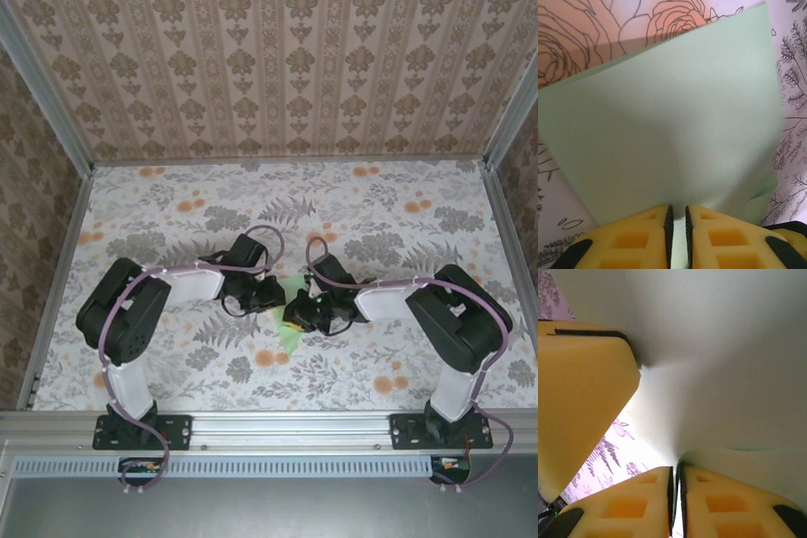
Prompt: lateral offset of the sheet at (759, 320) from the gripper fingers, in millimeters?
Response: Right 15 millimeters.

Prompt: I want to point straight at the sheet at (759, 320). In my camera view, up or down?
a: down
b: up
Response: b

